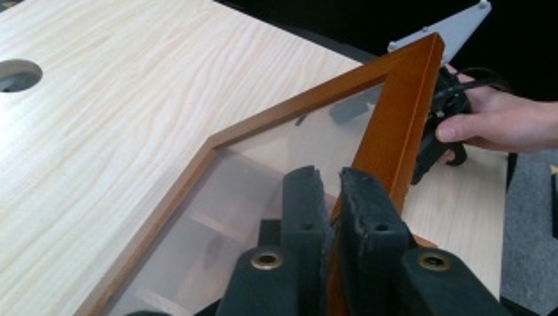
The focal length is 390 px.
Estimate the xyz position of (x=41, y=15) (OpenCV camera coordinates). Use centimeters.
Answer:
(-27.6, -16.6, 46.4)

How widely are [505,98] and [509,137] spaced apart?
0.129 feet

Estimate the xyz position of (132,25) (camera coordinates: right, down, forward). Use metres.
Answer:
(-0.178, -0.161, 0.483)

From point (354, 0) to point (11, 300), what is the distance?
0.636 meters

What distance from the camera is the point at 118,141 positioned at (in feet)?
1.226

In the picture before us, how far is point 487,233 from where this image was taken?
0.387m

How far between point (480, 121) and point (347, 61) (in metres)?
0.233

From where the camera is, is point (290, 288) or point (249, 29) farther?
point (249, 29)

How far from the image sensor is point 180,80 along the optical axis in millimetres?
440

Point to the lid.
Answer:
(398,114)

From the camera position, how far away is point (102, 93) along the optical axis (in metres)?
0.408

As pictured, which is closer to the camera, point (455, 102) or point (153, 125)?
point (455, 102)

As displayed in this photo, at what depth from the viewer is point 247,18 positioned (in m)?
0.538

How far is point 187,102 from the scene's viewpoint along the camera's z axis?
0.422 m

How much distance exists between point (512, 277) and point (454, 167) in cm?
102.1

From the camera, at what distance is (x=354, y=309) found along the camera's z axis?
8.2cm

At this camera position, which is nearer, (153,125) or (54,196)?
(54,196)

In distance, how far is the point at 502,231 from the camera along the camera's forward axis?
15.43 inches
